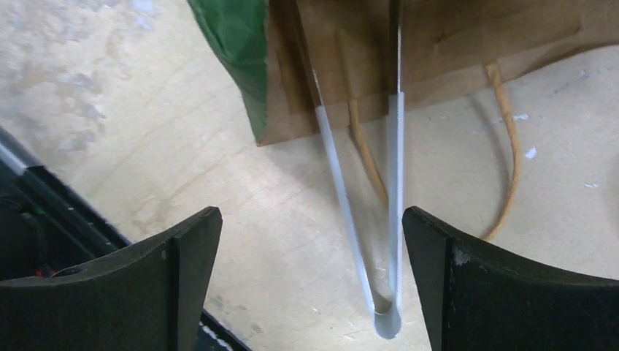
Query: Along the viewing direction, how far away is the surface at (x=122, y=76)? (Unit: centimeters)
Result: 21.7
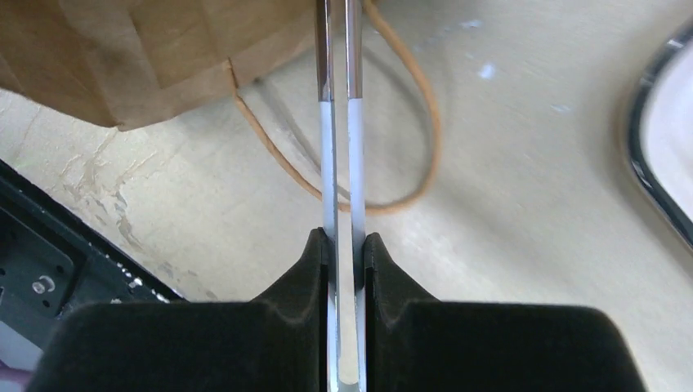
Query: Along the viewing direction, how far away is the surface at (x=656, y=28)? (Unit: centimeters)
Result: 13.9
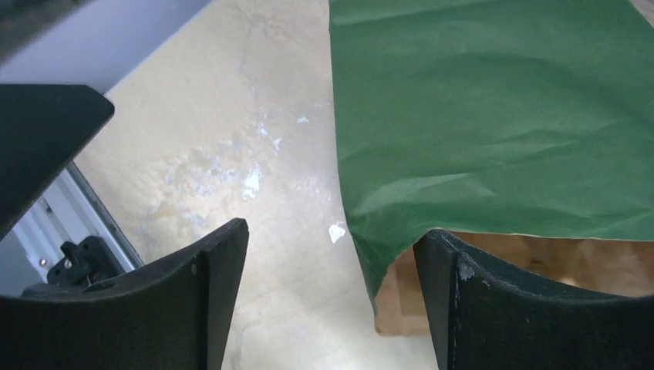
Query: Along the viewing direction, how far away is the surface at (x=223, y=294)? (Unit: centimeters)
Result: 11.3
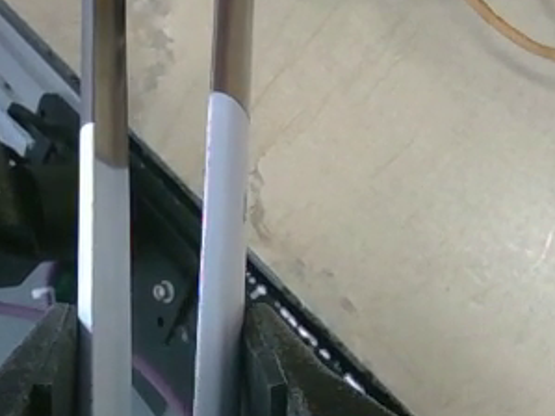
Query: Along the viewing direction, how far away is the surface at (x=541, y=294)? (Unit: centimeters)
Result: 33.2
